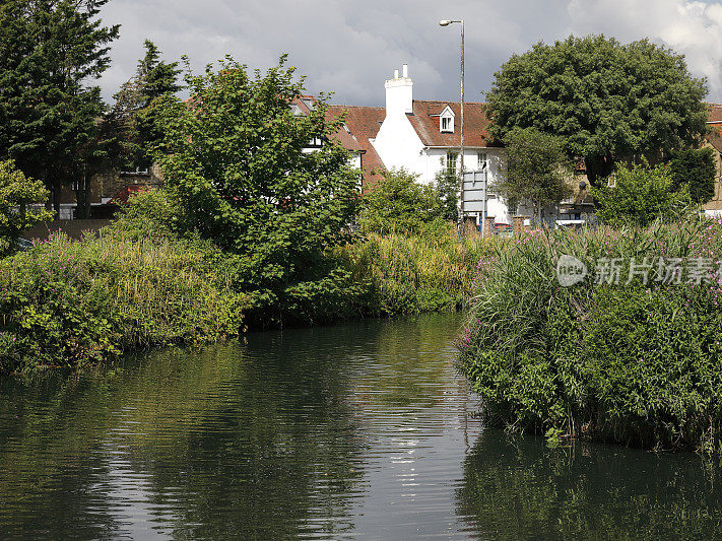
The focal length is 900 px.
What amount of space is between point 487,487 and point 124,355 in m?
13.4

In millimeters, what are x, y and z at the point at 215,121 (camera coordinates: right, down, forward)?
(-4234, -4354, 26229)

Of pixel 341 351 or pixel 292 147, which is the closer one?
pixel 341 351

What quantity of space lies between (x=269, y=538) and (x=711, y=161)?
7559 centimetres

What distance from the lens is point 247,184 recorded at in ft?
87.0

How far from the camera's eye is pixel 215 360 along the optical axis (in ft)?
67.7

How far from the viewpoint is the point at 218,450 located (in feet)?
38.9

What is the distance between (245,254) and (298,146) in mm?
3660

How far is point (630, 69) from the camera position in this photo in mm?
67798

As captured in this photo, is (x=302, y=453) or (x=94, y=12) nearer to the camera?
(x=302, y=453)

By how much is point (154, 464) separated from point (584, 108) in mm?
60411

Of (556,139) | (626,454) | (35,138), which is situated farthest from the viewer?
(556,139)

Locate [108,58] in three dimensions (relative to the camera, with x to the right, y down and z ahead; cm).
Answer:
(-1465, -1230, 5222)

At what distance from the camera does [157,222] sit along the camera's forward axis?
27.8 metres

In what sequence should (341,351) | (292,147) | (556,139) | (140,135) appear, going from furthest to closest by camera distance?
(556,139) > (140,135) > (292,147) > (341,351)

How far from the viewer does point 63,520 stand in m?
8.88

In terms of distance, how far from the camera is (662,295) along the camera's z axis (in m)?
10.8

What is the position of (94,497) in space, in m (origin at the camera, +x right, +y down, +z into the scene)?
(-2.84, 2.43, 9.63)

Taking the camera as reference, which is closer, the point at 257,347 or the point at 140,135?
the point at 257,347

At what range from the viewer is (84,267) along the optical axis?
21.1 m

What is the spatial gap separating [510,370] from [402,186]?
31115mm

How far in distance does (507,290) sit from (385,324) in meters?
17.7

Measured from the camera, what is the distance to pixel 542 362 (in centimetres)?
1160
